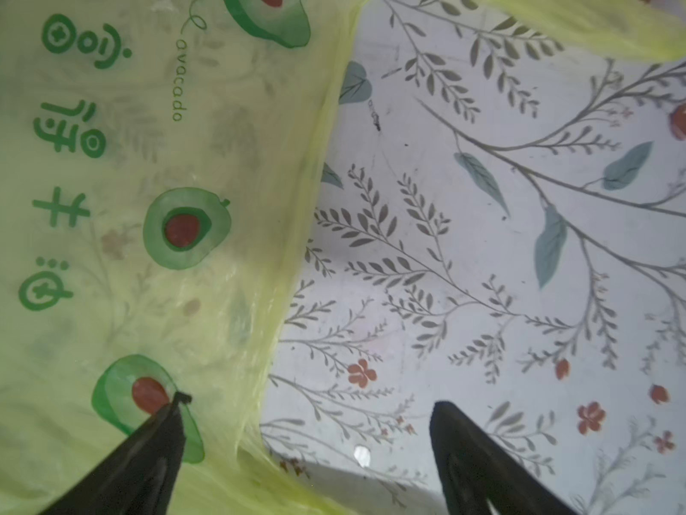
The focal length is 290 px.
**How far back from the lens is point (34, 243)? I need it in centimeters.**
11.8

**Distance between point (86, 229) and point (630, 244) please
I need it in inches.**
10.2

